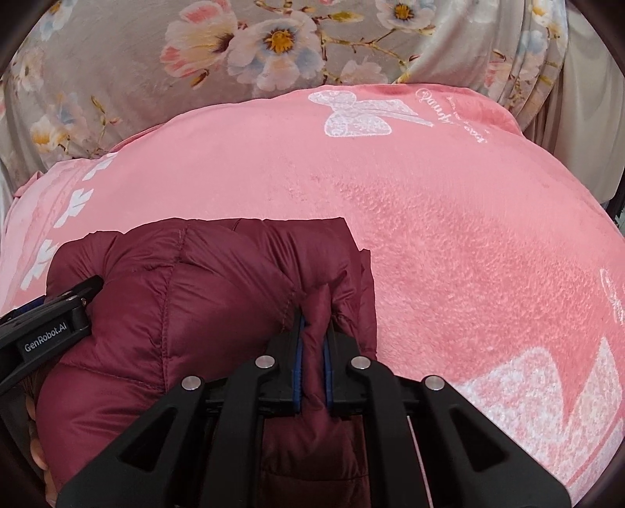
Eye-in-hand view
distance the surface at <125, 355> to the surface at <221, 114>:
47.0 cm
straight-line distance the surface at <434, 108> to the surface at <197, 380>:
62.7 cm
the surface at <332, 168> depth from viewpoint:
25.5 cm
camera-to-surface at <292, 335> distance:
9.0 cm
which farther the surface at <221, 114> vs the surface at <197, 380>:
The surface at <221, 114>
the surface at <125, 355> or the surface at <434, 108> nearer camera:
The surface at <125, 355>
